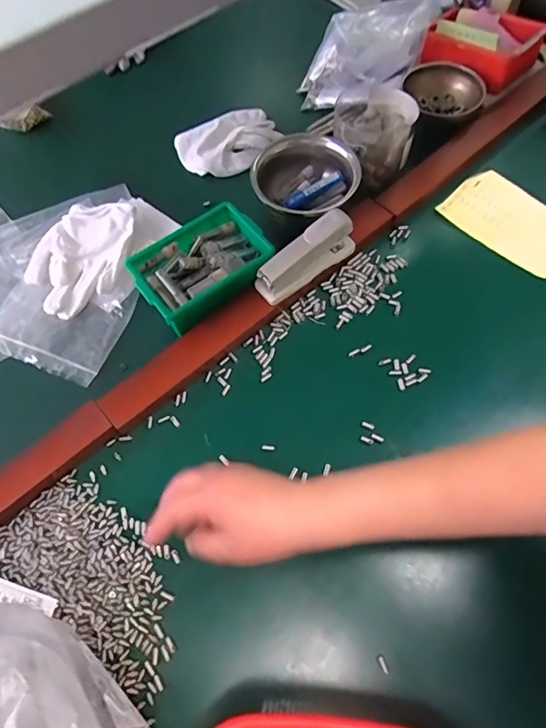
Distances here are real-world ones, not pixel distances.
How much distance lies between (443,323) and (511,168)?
0.803 feet

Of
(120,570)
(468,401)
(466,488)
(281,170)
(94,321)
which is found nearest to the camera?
(466,488)

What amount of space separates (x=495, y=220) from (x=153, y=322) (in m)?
0.443

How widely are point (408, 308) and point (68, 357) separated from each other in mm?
391

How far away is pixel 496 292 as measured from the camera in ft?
1.722

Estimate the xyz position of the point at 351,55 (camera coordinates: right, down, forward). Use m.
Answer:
(0.109, -0.428, 0.638)

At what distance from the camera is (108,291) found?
0.539 metres

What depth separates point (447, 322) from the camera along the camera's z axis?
0.515m

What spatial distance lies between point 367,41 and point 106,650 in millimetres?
773

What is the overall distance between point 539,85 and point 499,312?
0.361 m

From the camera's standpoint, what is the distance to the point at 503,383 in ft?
1.599

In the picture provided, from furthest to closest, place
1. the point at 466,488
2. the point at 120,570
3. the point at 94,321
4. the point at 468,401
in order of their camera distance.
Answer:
the point at 94,321, the point at 468,401, the point at 120,570, the point at 466,488

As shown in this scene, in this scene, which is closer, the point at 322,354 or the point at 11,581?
the point at 11,581

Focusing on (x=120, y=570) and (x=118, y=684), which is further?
(x=120, y=570)

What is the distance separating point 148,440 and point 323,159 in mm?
402

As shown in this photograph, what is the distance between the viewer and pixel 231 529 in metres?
0.328

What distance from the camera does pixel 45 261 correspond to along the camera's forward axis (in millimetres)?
560

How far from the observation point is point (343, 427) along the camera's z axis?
1.551 ft

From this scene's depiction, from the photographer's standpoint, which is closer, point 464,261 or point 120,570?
point 120,570

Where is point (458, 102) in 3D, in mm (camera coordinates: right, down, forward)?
(273, -384, 677)

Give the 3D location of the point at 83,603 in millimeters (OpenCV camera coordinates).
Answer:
(-166, 209, 402)

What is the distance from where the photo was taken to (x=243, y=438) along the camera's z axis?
18.59 inches

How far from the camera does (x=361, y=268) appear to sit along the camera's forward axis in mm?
555
